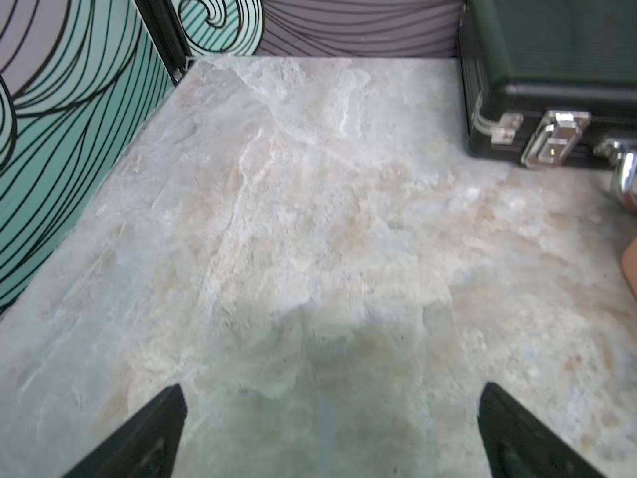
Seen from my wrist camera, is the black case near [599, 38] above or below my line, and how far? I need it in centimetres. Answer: up 10.6 centimeters
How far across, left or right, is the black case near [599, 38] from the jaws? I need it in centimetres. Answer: right 20.4 centimeters
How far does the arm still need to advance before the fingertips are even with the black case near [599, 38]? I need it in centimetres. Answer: 19.7 centimeters
